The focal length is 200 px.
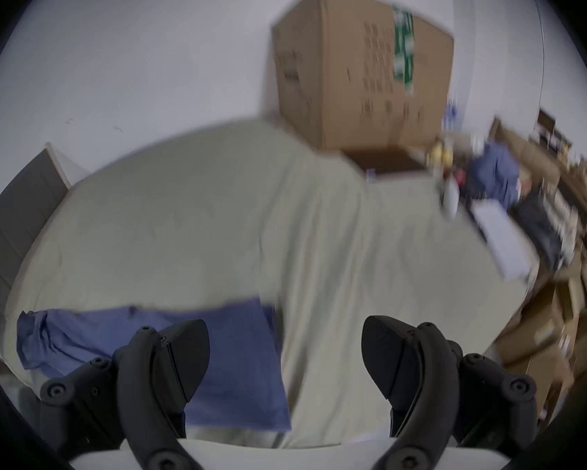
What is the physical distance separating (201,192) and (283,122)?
0.602 m

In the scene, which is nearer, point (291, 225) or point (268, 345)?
point (268, 345)

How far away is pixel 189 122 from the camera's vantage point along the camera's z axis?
2.752 feet

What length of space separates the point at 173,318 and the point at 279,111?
3.401 feet

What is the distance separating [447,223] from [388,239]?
194 millimetres

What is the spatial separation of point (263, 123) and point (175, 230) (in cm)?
71.0

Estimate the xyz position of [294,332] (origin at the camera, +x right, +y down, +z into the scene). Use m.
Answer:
(0.002, 0.131, 0.242)

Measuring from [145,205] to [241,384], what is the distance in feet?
1.606

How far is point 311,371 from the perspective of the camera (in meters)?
0.207

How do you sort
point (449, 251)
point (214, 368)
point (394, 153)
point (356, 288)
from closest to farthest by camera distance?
1. point (214, 368)
2. point (356, 288)
3. point (449, 251)
4. point (394, 153)

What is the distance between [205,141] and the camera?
2.320 feet

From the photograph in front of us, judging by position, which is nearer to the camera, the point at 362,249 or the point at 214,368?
the point at 214,368

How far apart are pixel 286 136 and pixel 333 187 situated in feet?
1.261

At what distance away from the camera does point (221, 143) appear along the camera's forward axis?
2.200 feet

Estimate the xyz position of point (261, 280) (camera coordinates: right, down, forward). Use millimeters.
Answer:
(-50, 71, 293)

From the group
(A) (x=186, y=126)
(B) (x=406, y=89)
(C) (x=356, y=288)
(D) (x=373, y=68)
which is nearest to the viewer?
(C) (x=356, y=288)

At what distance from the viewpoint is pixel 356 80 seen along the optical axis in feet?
1.347

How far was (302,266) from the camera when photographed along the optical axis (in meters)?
0.311

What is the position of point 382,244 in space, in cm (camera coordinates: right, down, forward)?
(16.5, 1.8, 33.9)

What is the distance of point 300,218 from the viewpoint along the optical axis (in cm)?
38.2

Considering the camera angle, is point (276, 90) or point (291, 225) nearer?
point (291, 225)

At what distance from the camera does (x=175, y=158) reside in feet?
2.020

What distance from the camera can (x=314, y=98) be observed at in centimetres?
48.0
